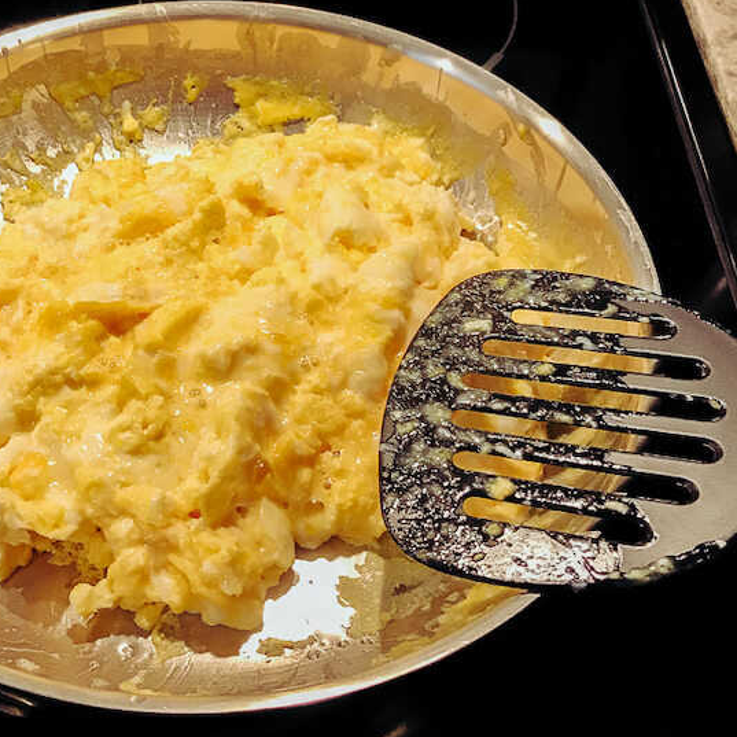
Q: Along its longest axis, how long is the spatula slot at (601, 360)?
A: about 0.069 m
